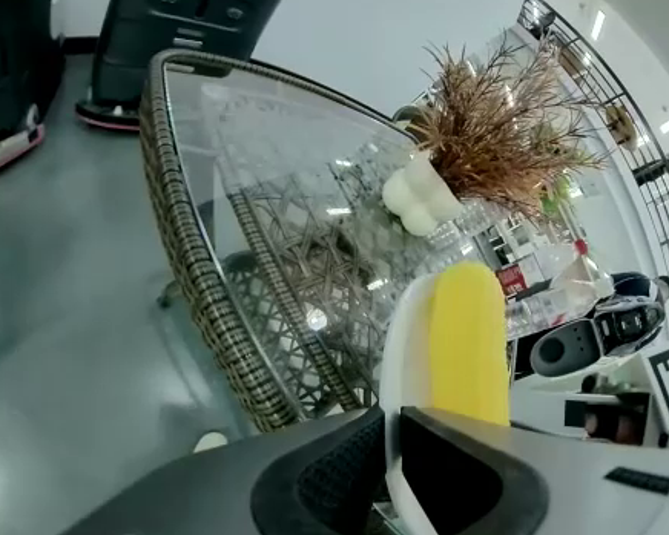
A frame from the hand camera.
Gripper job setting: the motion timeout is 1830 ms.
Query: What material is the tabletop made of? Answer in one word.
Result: Glass
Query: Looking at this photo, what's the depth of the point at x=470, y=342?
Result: approx. 110 mm
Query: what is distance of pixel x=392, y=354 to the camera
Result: approx. 105 mm
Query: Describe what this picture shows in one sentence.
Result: A gripper holds a yellow and white object over a glass-topped wicker table with a potted plant and plastic bottles on it.
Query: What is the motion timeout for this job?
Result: 1830 ms
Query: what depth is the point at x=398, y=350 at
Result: approx. 106 mm
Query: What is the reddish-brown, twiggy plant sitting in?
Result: A white pot
